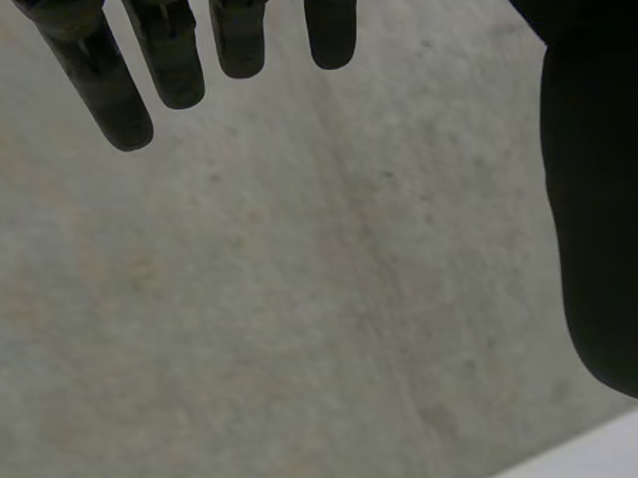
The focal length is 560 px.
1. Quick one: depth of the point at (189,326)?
67 centimeters.
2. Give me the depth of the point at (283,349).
68 centimeters.
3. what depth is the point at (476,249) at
73 centimeters.
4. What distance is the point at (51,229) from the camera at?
66 centimeters.
